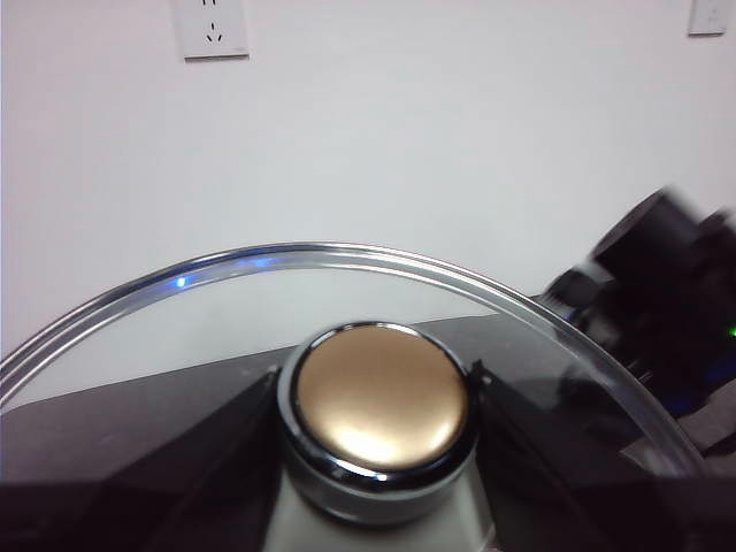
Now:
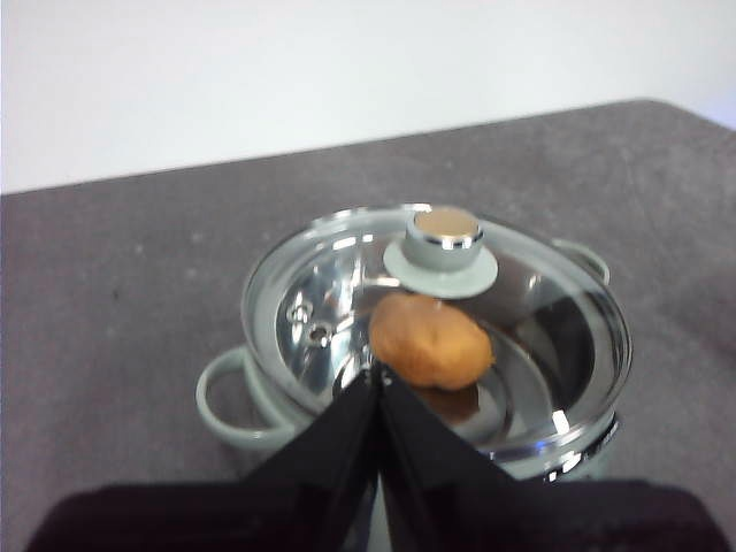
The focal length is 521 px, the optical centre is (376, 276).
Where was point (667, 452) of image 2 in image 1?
out of view
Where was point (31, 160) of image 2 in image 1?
[163, 349]
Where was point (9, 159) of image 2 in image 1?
[147, 349]
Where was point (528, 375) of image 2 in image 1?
out of view
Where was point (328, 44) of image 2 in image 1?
[404, 246]
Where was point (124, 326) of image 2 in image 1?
hidden
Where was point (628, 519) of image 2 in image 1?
on the gripper
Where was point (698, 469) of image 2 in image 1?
out of view
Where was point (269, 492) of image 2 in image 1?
on the gripper
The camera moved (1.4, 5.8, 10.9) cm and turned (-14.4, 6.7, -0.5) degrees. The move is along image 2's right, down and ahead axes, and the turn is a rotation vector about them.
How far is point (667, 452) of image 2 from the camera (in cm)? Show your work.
Match in image 1: out of view, so can't triangulate
Depth ≈ 41.6 cm
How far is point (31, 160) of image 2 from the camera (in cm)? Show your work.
Match in image 1: (163, 349)
Lens distortion: small
With the camera's turn undone = (163, 349) rotated by (14.4, -6.7, 0.5) degrees = (88, 215)
Disparity in x = 88 − 31 = 57 px
Pixels from centre = 88 − 376 = -288 px
Depth = (focal length × move right − pixels from centre × move ahead) / disparity = (521 × 1.4 − (-288) × 10.9) / 57 = (729.4 − (-3139.2)) / 57 = 3868.6 / 57 = 67.9 cm
